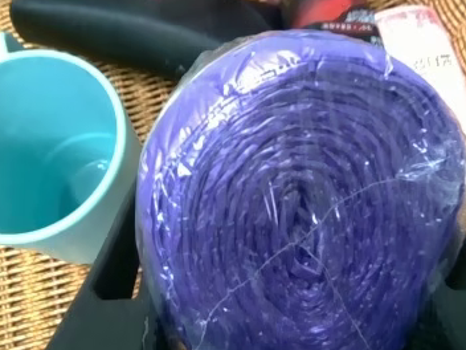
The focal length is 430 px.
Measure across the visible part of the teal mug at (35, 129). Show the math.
Physical span: about 7.8 cm
Opposite edges: (7, 245), (55, 52)
Apparent span = sqrt((55 - 7)^2 + (245 - 52)^2) = 199 px
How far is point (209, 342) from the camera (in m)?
0.078
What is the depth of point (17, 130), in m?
0.205
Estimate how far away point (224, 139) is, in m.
0.071
